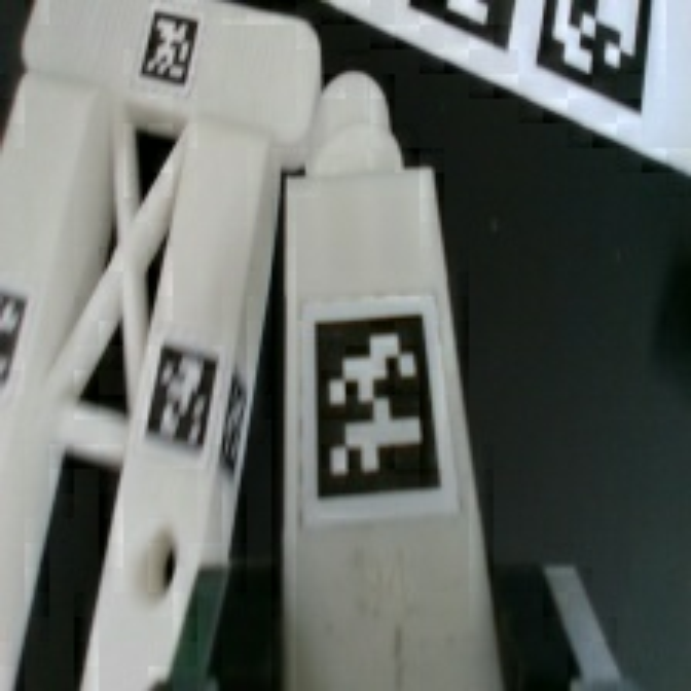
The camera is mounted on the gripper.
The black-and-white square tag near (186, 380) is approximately 1.9 centimeters in width.
